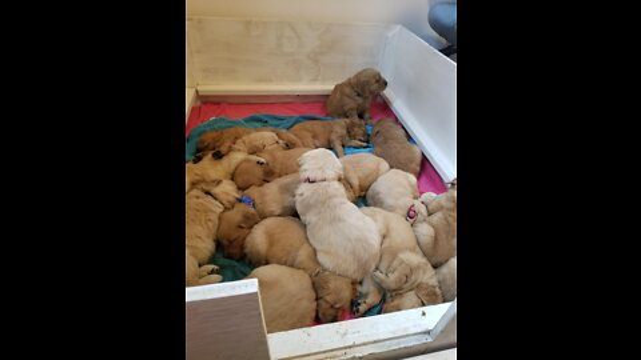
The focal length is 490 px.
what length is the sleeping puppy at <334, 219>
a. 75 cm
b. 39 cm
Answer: b.
